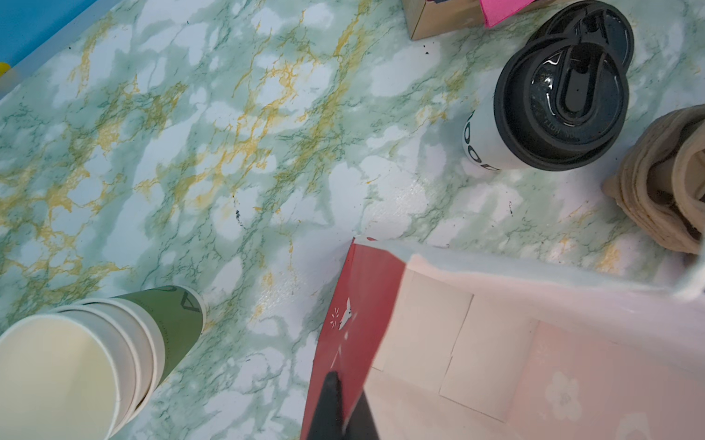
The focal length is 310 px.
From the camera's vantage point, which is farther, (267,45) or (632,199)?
(267,45)

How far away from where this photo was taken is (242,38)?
32.4 centimetres

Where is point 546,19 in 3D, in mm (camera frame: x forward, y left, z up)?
(331, -203, 198)

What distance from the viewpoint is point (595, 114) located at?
0.21 m

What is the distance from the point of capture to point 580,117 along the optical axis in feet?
0.69

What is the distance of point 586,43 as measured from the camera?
205 mm

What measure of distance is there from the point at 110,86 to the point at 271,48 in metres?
0.18

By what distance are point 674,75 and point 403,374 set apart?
15.89 inches

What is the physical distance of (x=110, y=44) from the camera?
32.0 centimetres

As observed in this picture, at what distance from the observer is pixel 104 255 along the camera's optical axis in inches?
12.81

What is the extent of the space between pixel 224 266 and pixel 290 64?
8.40 inches

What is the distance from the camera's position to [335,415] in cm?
7.6

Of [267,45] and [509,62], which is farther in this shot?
[267,45]

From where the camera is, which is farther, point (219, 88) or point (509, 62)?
point (219, 88)

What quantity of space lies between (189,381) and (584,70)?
0.43 metres

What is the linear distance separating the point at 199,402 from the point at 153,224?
183 mm

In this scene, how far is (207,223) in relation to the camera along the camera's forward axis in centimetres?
32.7

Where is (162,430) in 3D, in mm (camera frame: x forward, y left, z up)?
(331, 201, -206)

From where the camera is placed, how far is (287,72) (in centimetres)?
32.6

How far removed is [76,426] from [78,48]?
0.34 meters

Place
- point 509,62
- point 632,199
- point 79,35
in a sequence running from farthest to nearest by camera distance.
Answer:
point 79,35, point 632,199, point 509,62

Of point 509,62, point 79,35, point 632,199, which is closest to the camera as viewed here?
point 509,62

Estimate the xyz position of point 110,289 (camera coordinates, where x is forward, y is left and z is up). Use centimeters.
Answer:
(32.6, 25.8, -6.8)
